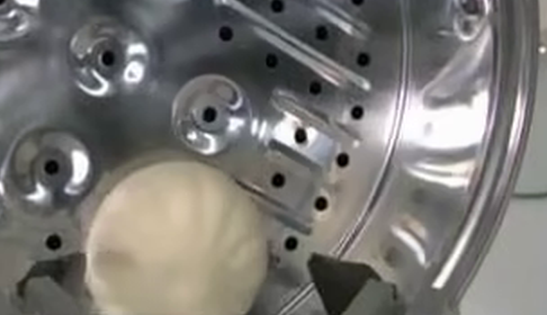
perforated tray position in the image = (40,27)
